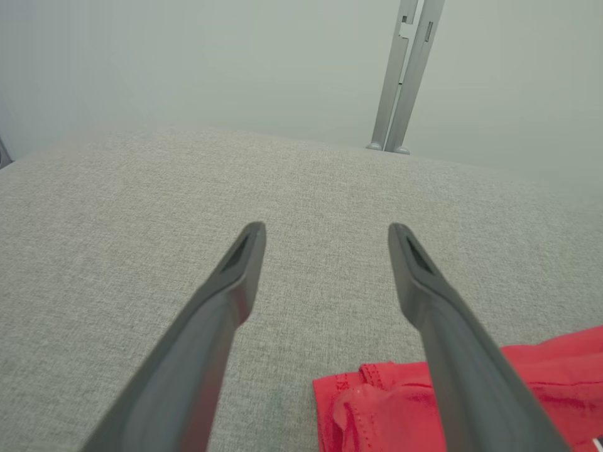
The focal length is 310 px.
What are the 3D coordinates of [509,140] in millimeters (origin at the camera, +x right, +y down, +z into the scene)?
(481, -198, 659)

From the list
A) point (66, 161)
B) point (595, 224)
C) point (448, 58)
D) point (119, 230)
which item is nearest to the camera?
point (119, 230)

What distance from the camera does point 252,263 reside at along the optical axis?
8.9cm

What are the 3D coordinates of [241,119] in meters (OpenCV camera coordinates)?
(-0.139, -0.253, 0.717)

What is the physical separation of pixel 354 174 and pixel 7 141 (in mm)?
1002

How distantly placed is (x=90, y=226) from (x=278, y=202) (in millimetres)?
152

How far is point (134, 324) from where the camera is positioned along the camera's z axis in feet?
0.608

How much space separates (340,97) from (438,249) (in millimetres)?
517

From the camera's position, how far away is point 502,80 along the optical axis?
0.586 meters

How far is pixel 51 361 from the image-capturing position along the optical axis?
168mm

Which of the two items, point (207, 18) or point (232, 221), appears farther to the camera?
point (207, 18)

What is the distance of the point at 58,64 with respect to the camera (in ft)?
2.239

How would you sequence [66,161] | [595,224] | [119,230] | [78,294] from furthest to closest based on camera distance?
1. [66,161]
2. [595,224]
3. [119,230]
4. [78,294]

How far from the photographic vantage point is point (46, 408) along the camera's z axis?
152mm

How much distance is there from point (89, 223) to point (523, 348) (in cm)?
32.1

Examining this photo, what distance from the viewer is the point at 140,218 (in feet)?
0.838

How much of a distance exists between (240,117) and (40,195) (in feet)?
1.643

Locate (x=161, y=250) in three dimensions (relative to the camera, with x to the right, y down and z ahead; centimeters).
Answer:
(-10.2, 1.8, 22.9)

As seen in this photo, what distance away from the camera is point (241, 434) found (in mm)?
147

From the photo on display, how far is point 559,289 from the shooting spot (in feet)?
0.700

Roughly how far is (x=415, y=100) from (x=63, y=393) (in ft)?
2.317

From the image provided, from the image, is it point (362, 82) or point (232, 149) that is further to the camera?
point (362, 82)

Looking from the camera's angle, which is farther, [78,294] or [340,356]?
[78,294]
